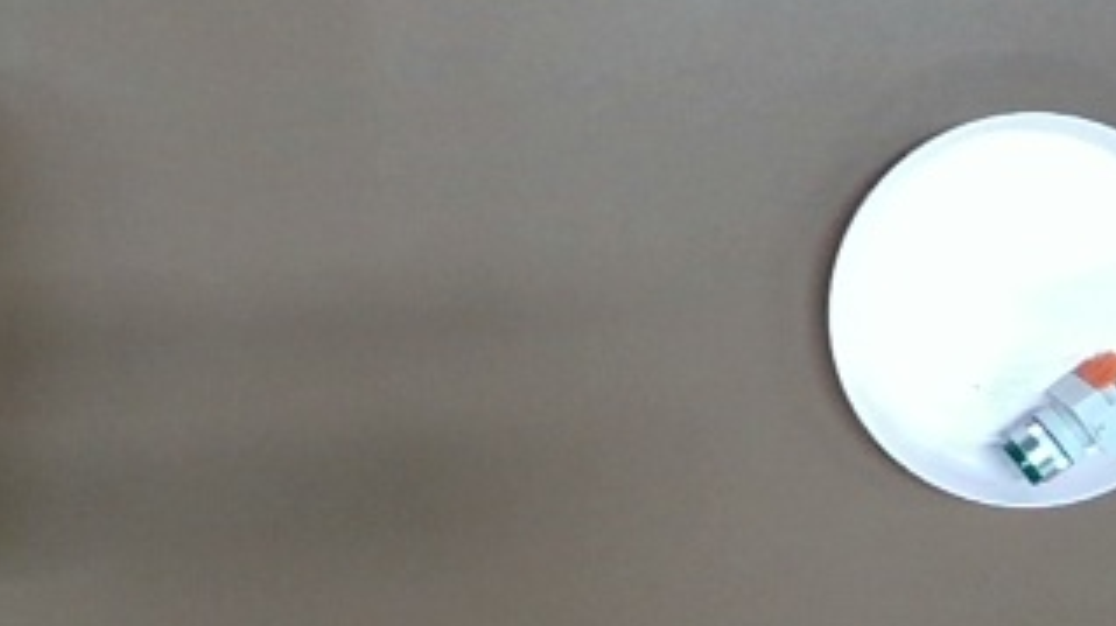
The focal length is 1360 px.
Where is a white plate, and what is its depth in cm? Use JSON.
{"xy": [1026, 246], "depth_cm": 63.4}
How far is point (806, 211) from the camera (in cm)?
64.3
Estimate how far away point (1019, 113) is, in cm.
63.5
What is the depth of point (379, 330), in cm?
65.6
